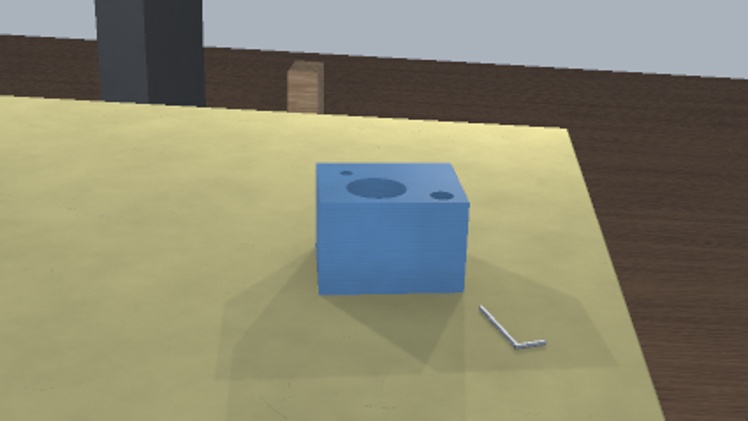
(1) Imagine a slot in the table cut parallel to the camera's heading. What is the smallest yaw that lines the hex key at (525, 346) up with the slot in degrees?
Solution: about 19°
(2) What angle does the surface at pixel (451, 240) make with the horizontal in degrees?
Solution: about 90°
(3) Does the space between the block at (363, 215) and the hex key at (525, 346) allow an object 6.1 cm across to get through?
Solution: nope
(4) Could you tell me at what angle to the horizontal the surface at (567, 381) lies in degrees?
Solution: about 0°
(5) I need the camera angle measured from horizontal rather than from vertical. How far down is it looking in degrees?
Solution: about 21°
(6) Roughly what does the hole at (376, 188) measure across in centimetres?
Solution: about 5.0 cm
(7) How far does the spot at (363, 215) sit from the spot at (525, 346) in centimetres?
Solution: about 16.4 cm
